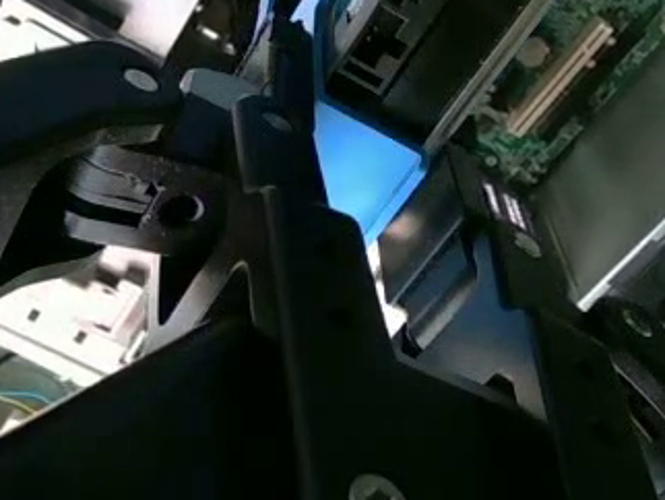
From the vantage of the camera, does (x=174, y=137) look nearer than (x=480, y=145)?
Yes

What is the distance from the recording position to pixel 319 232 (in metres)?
0.094

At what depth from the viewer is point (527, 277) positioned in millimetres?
119

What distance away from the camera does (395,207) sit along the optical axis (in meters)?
0.149

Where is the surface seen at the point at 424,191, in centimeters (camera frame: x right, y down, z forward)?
(1.6, -1.0, 14.3)

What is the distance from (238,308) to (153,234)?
22mm

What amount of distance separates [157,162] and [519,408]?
0.053 m

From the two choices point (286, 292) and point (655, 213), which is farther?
point (655, 213)

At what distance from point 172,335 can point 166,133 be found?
2.7 centimetres

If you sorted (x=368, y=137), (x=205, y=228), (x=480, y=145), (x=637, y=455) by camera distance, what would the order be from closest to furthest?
1. (x=637, y=455)
2. (x=205, y=228)
3. (x=368, y=137)
4. (x=480, y=145)

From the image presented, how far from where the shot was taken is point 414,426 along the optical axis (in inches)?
3.10

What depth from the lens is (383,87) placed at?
0.147m

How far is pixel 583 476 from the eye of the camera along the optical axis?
83mm

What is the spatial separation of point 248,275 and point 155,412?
0.024 metres

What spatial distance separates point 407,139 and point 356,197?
0.047ft

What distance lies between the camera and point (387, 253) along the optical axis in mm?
144

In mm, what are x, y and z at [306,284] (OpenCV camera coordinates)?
(-3, 3, 86)

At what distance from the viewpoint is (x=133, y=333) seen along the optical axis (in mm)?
632

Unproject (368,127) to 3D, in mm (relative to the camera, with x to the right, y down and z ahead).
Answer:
(6, -22, 145)

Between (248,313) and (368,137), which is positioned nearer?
(248,313)

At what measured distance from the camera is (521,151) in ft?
1.740

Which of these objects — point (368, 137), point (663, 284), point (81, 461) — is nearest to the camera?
point (81, 461)

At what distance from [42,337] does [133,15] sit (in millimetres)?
391
